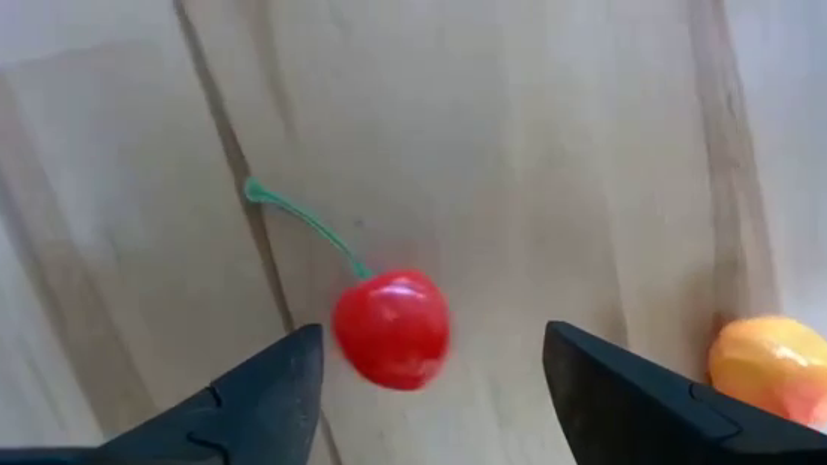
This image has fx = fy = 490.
Input: Quick check: fingertips to the small orange-yellow fruit seen at column 779, row 367, along the approach axis, how far? Answer in inches.
Output: 0.5 inches ahead.
Input: Looking at this photo, what's the depth of the red cherry seen at column 390, row 329? Answer in inches.
Output: It's roughly 4.1 inches from the lens.
Input: Compute the x-y correction (tool frame, no approach) needed to point the gripper at the small orange-yellow fruit seen at column 779, row 367. Answer in inches.
Output: I'd say 3.5 inches right and 0.5 inches down.
Input: Across and up/down, how far is the red cherry seen at column 390, row 329 from where the TCP is pointing? Answer in inches.
Output: Shift it 0.5 inches left and 0.3 inches up.
